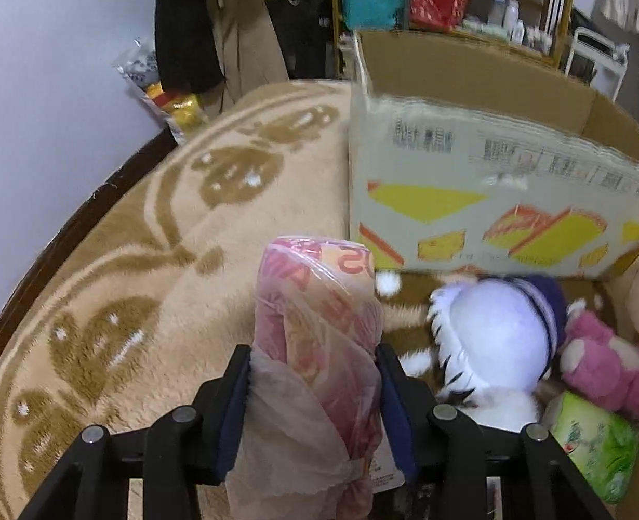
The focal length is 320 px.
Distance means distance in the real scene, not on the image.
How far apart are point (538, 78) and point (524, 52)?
749mm

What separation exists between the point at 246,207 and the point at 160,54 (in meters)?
0.822

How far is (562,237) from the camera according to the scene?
159 mm

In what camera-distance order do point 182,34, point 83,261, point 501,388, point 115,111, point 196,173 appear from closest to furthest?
point 501,388 → point 83,261 → point 196,173 → point 182,34 → point 115,111

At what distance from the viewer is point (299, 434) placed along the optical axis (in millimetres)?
86

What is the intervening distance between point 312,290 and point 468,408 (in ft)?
0.311

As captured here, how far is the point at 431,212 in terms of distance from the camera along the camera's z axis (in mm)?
156

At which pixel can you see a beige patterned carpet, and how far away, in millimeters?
(163,264), 229 millimeters

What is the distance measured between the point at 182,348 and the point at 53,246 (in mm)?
970

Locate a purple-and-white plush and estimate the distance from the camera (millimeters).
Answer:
(501,326), 134 millimeters

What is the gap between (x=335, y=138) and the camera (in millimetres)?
303

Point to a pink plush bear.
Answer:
[615,368]

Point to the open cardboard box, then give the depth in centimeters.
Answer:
[501,202], 14.4 centimeters

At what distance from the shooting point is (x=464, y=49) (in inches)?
7.72

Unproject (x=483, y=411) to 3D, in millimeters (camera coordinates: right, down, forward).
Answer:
(75, 68, 121)

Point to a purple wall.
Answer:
(7, 113)

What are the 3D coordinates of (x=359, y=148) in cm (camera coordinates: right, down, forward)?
(1.8, -5.0, 13.8)

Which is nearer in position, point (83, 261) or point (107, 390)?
point (107, 390)

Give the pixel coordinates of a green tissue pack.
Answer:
[594, 446]

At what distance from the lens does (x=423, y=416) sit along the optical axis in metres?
0.072

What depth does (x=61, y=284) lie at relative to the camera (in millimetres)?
224

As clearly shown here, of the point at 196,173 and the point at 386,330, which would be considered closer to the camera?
the point at 386,330

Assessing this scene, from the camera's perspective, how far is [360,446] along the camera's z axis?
0.088m
